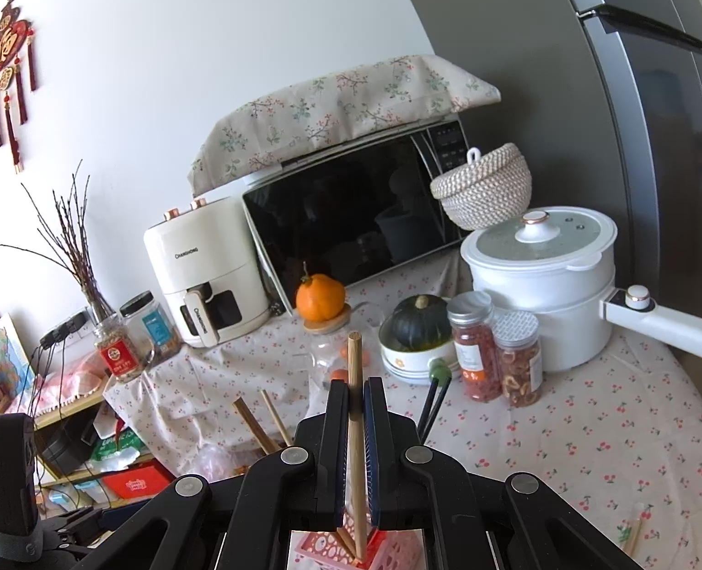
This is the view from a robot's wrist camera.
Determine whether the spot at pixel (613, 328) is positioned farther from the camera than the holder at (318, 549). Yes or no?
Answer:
Yes.
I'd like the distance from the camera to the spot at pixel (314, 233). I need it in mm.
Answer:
624mm.
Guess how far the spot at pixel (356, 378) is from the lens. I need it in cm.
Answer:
12.1cm.
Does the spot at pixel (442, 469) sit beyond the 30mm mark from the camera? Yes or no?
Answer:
Yes.
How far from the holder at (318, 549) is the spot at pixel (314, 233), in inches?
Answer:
20.2in.
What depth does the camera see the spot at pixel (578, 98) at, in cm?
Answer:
45.8cm.
